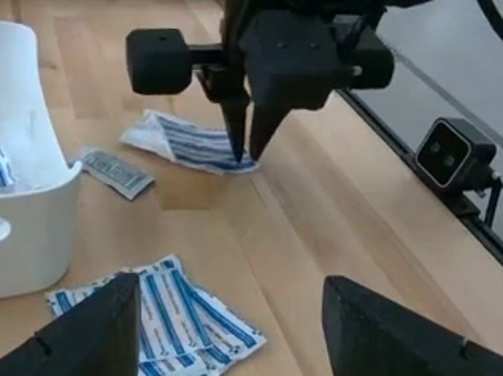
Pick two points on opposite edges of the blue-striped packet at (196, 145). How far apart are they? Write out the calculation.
True span ≈ 10.9 cm
Edge pixels: (130, 127), (256, 162)
Span in the image = √((256 − 130)² + (162 − 127)²) = 131 px
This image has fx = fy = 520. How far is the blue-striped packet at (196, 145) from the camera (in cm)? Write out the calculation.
Distance from the camera = focal length × true span ÷ span in the image = 520 × 10.9 ÷ 131 = 43.3 cm
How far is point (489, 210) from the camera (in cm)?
40.7
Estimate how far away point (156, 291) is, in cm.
30.4
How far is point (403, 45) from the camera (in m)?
2.96
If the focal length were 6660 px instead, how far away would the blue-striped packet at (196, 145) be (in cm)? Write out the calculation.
Distance from the camera = focal length × true span ÷ span in the image = 6660 × 10.9 ÷ 131 = 554.2 cm
